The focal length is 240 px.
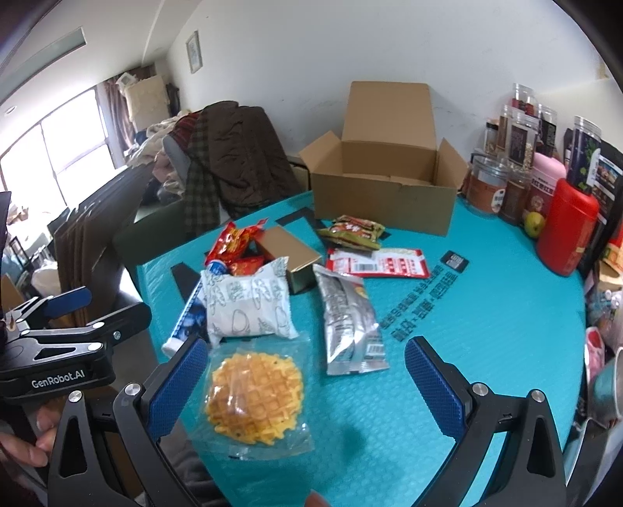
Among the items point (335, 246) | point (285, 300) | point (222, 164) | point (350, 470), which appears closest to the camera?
point (350, 470)

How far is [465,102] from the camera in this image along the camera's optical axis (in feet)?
1.367

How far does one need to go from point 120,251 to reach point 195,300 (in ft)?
2.884

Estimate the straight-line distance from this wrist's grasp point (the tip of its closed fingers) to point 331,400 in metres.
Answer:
0.104

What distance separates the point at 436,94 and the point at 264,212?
57.6cm

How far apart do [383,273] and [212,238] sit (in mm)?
284

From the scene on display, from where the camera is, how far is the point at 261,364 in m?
0.198

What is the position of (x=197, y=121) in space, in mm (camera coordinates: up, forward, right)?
(538, 706, -408)

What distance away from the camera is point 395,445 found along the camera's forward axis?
0.488ft

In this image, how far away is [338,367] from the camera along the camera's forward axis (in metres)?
0.190

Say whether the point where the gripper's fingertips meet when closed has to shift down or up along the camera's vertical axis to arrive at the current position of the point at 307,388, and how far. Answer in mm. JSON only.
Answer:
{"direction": "down", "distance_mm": 75}

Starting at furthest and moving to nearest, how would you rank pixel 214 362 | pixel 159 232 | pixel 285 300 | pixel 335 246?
pixel 159 232, pixel 335 246, pixel 285 300, pixel 214 362

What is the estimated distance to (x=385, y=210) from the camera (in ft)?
1.166

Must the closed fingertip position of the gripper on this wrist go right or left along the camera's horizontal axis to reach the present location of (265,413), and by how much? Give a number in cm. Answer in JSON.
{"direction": "left", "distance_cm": 3.5}

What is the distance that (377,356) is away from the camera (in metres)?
0.208

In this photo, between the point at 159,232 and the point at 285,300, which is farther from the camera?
the point at 159,232

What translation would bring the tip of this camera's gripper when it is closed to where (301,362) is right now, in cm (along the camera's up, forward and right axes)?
(-5.6, 9.1, -0.8)

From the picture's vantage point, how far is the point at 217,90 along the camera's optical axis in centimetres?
129.9

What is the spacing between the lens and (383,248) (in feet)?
1.073

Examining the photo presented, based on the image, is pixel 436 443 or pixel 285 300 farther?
pixel 285 300

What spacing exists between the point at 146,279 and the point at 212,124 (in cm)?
69.0

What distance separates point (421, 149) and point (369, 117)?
0.509 ft

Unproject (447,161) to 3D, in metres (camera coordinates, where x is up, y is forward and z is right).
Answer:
(0.202, 0.373, 0.268)

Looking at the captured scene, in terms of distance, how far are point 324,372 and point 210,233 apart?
0.311 metres

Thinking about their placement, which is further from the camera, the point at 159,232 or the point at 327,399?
the point at 159,232

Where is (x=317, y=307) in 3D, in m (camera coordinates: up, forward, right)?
(-0.047, 0.272, 0.011)

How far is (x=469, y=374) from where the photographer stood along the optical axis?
0.596 feet
